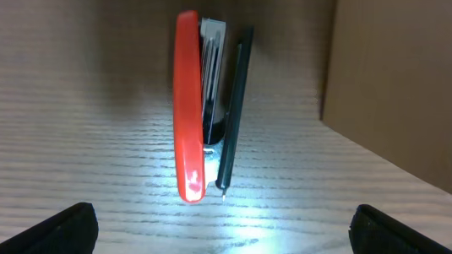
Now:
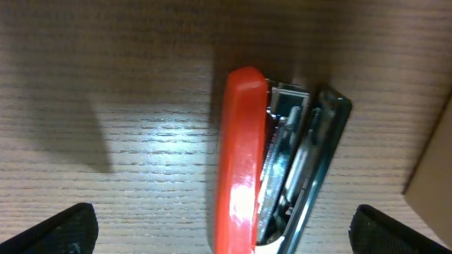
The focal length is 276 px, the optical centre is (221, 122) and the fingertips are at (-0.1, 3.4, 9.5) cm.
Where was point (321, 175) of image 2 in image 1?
[242, 88]
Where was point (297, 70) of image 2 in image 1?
[224, 15]
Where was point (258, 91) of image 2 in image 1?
[192, 17]
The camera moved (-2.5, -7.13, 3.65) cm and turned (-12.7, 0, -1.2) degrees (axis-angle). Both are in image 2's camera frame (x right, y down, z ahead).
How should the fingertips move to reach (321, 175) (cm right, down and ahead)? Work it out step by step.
Match in image 1: (242, 88)
Lens distortion: small
With the camera's turn undone = (242, 88) rotated by (12.7, 0, 1.2) degrees = (245, 24)
Parallax in y = 24 - 175 = -151 px
Pixels from centre = 24 - 122 = -98 px
Depth = (focal length * move down - pixels from centre * move ahead) / parallax = (276 * (-7.13) - (-98) * 3.65) / (-151) = (-1967.88 - (-357.7)) / (-151) = -1610.18 / (-151) = 10.7 cm
Right of the camera = (x - centre x) * depth / focal length = (321 - 221) * 10.7 / 276 = 3.9 cm
Down from the camera = (y - centre y) * depth / focal length = (175 - 122) * 10.7 / 276 = 2.1 cm
Offset = (right, down, depth) - fingertips = (3.9, 2.1, 10.7) - (-0.1, 3.4, 9.5) = (4.0, -1.3, 1.2) cm
Would the fingertips close on that exact spot? no
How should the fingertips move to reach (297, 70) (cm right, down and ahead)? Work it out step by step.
Match in image 1: (224, 15)
Lens distortion: small
With the camera's turn undone = (224, 15) rotated by (12.7, 0, 1.2) degrees = (228, -63)
Parallax in y = -63 - 70 = -133 px
Pixels from centre = -63 - 122 = -185 px
Depth = (focal length * move down - pixels from centre * move ahead) / parallax = (276 * (-7.13) - (-185) * 3.65) / (-133) = (-1967.88 - (-675.25)) / (-133) = -1292.63 / (-133) = 9.7 cm
Right of the camera = (x - centre x) * depth / focal length = (297 - 221) * 9.7 / 276 = 2.7 cm
Down from the camera = (y - centre y) * depth / focal length = (70 - 122) * 9.7 / 276 = -1.8 cm
Offset = (right, down, depth) - fingertips = (2.7, -1.8, 9.7) - (-0.1, 3.4, 9.5) = (2.8, -5.2, 0.2) cm
Would the fingertips close on that exact spot? no
